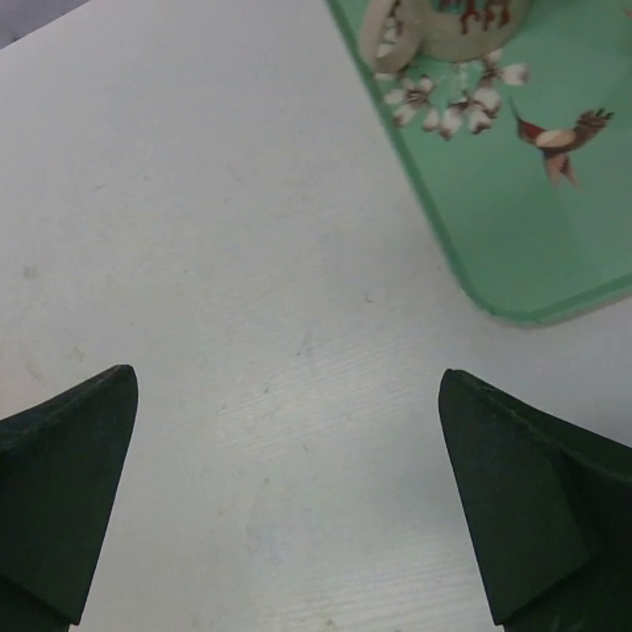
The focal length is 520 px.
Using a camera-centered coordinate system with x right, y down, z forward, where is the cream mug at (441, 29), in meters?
(0.100, -0.198, 0.358)

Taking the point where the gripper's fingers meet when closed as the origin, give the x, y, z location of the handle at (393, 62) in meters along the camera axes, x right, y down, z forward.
(0.073, -0.203, 0.228)

